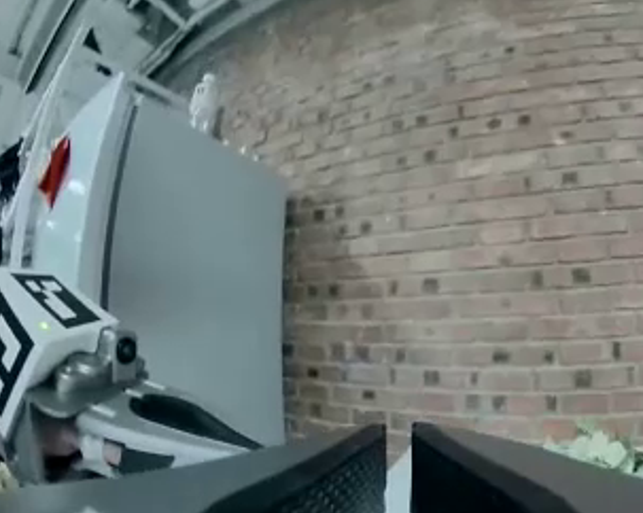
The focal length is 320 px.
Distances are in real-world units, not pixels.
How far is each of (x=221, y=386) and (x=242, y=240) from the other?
0.366 m

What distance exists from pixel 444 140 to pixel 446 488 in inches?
34.53

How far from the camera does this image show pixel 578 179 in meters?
0.590

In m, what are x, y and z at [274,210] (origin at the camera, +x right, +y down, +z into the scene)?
(-0.141, -0.136, 0.976)

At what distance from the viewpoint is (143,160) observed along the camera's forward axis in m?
0.629

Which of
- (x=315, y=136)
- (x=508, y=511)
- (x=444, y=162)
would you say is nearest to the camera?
(x=508, y=511)

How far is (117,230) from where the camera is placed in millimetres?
580

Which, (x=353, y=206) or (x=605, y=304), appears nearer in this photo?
(x=605, y=304)

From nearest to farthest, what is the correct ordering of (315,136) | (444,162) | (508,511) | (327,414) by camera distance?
(508,511) < (444,162) < (327,414) < (315,136)

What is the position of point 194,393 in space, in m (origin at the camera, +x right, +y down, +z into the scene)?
(-0.288, 0.292, 0.676)

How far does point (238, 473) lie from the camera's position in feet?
0.219

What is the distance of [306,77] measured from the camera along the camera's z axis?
1.167 metres

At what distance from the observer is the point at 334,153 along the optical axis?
102.1cm

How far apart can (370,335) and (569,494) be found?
0.829m

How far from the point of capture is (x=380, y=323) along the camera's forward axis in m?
0.842

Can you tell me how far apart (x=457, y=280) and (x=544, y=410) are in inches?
14.95

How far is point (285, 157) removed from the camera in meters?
1.149

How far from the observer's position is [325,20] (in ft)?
3.869

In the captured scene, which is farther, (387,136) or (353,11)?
(353,11)

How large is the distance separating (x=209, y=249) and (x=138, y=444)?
2.122ft

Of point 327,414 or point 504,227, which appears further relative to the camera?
point 327,414

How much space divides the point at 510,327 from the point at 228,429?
67.0cm

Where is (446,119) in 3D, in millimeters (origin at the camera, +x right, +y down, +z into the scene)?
(333, -389, 810)
